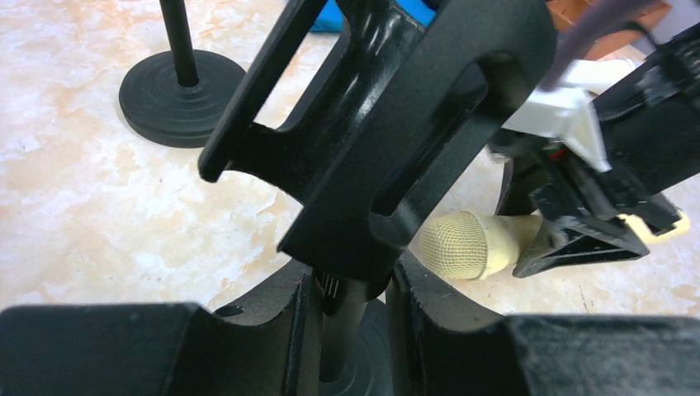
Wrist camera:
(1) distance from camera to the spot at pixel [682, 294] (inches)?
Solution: about 12.3 inches
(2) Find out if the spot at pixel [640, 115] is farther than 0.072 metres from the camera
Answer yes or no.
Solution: yes
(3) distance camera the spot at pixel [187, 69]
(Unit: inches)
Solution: about 11.5 inches
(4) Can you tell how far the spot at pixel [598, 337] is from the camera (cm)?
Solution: about 3.2 centimetres
